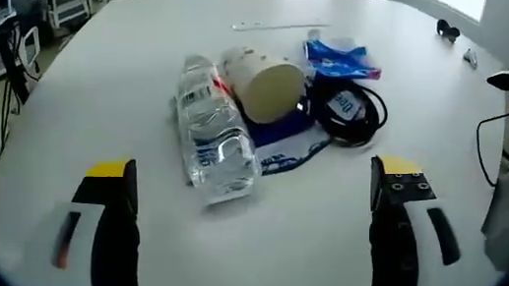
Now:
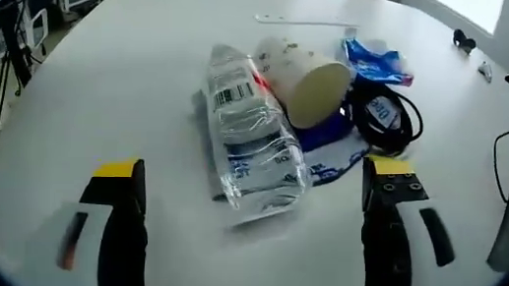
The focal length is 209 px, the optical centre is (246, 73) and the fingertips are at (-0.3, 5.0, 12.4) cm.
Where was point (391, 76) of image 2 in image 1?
[356, 71]
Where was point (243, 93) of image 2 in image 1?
[203, 95]
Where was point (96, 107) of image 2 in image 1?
[88, 118]
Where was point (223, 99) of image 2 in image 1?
[188, 102]
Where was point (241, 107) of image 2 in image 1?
[204, 108]
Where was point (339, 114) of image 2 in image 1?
[297, 109]
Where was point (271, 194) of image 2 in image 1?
[230, 179]
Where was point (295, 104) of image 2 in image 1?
[250, 102]
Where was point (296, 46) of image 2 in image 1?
[253, 52]
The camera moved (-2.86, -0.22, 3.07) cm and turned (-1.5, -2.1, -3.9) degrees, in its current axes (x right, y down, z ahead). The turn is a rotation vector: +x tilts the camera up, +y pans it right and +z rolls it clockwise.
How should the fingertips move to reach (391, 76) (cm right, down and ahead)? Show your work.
Same point in image 1: (356, 71)
Lens distortion: too large to triangulate
Depth by eye ≈ 23.5 cm
Right of the camera ≈ 19.7 cm
Down from the camera ≈ 0.4 cm
Offset = (right, down, depth) - fingertips = (19.7, 0.4, 23.5) - (-0.3, 5.0, 12.4) = (20.0, -4.6, 11.1) cm
Would closing now pinch that exact spot? no
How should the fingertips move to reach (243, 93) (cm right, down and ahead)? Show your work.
Same point in image 1: (203, 95)
Lens distortion: small
Without the rotation = (203, 95) rotated by (1.5, 2.1, 3.9) degrees = (210, 87)
Parallax in x = 210 - 243 = -33 px
Pixels from centre = 210 - 246 = -36 px
Depth = (focal length * move right - pixels from centre * move ahead) / parallax = (209 * (-2.86) - (-36) * 3.07) / (-33) = (-597.74 - (-110.52)) / (-33) = -487.22 / (-33) = 14.8 cm
Right of the camera = (x - centre x) * depth / focal length = (243 - 246) * 14.8 / 209 = -0.2 cm
Down from the camera = (y - centre y) * depth / focal length = (93 - 73) * 14.8 / 209 = 1.4 cm
Offset = (right, down, depth) - fingertips = (-0.2, 1.4, 14.8) - (-0.3, 5.0, 12.4) = (0.1, -3.6, 2.4) cm
Would closing now pinch that exact spot? no
